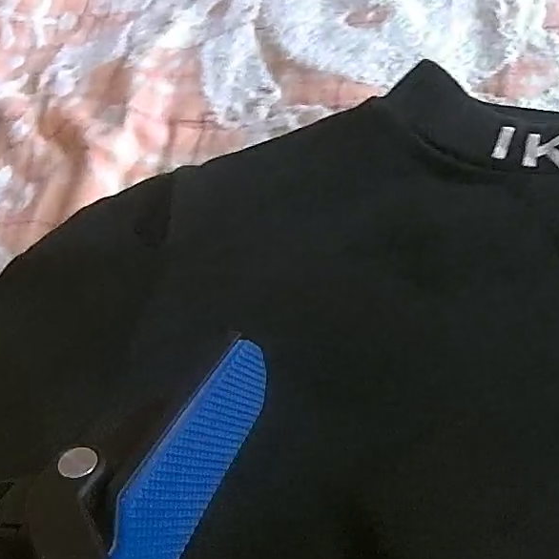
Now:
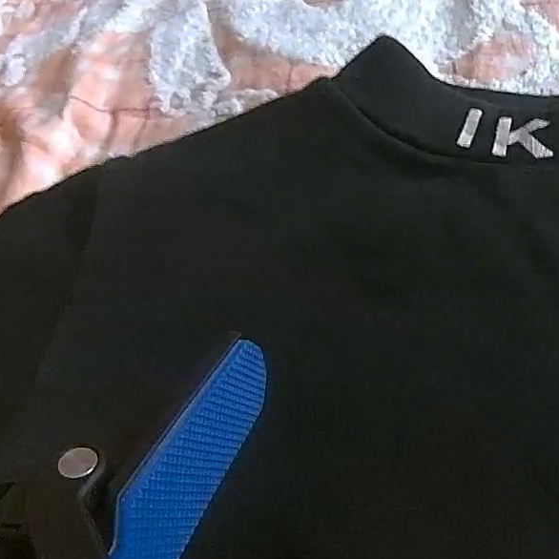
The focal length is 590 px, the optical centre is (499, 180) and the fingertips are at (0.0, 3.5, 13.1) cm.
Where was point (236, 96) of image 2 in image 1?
[288, 111]
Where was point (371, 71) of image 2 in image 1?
[417, 91]
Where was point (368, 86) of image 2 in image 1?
[415, 105]
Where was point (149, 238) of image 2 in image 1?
[223, 239]
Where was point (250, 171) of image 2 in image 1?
[314, 180]
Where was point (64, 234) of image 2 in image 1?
[138, 236]
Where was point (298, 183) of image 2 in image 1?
[356, 191]
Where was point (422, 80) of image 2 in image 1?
[460, 99]
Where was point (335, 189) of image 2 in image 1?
[389, 196]
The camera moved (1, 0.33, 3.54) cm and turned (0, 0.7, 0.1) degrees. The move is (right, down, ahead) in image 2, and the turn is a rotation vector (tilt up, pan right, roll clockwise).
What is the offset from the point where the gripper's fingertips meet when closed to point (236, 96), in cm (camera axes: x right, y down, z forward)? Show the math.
Match in image 1: (288, 111)
Lens distortion: too large to triangulate
Estimated depth ≈ 25.4 cm
Right of the camera ≈ -12.3 cm
Down from the camera ≈ -3.9 cm
Offset = (right, down, depth) - fingertips = (-12.3, -3.9, 25.4) - (0.0, 3.5, 13.1) = (-12.3, -7.4, 12.3) cm
Between the fingers? no
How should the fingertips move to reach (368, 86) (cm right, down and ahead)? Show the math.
Match in image 1: (415, 105)
Lens distortion: small
Without the rotation = (415, 105) rotated by (0, -0.7, -0.1) degrees = (408, 105)
Disparity in x = 408 - 368 = 40 px
Pixels from centre = 408 - 499 = -91 px
Depth = (focal length * move right - pixels from centre * move ahead) / disparity = (590 * 1 - (-91) * 3.54) / 40 = (590 - (-322.14)) / 40 = 912.14 / 40 = 22.8 cm
Right of the camera ≈ -5.2 cm
Down from the camera ≈ -3.7 cm
Offset = (right, down, depth) - fingertips = (-5.2, -3.7, 22.8) - (0.0, 3.5, 13.1) = (-5.2, -7.2, 9.7) cm
Between the fingers? no
